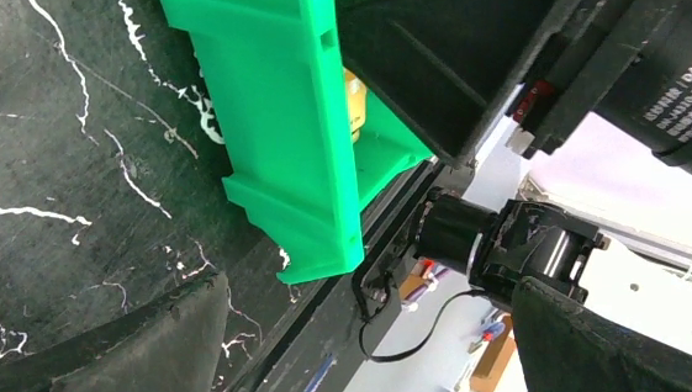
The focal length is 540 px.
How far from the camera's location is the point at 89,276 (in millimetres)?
220

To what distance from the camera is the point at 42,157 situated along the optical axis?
190mm

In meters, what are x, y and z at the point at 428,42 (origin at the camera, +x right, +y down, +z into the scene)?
(0.027, -0.050, 0.175)

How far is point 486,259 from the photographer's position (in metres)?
0.414

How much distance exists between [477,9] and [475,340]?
771 mm

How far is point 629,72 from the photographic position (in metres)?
0.163

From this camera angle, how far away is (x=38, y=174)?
0.190 meters

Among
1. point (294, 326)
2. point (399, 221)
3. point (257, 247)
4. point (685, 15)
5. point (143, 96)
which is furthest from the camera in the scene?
point (399, 221)

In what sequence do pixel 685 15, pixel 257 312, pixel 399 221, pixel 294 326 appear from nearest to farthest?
1. pixel 685 15
2. pixel 257 312
3. pixel 294 326
4. pixel 399 221

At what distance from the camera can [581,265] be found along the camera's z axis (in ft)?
1.264

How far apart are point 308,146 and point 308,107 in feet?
0.060

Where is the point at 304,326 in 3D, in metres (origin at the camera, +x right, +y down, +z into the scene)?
(-0.030, 0.094, 0.381)

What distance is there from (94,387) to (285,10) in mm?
124

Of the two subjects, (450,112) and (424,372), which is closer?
(450,112)

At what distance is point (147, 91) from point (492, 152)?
0.454 metres

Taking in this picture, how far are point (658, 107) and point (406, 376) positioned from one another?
0.507m

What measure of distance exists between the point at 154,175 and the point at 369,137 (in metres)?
0.131

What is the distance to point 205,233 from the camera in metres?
0.267

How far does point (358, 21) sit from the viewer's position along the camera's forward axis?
186 millimetres

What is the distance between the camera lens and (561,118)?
0.170 meters

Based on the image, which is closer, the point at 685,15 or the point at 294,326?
the point at 685,15

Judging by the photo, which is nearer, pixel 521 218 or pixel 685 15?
pixel 685 15

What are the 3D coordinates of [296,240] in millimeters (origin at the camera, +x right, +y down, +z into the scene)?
(-23, 21, 249)
